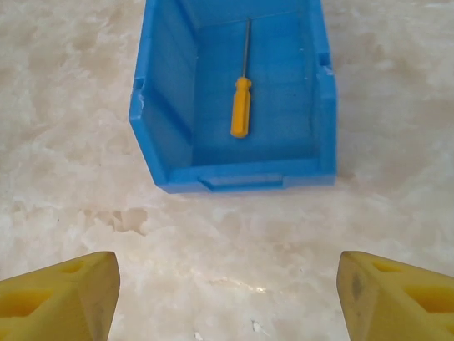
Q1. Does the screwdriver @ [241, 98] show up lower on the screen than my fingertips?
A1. no

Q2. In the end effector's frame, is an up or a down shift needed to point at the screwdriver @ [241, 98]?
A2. down

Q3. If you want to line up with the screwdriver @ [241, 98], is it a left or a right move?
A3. right

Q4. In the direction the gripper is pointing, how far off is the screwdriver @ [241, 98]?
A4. approximately 260 mm

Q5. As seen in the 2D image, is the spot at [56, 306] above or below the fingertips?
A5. below

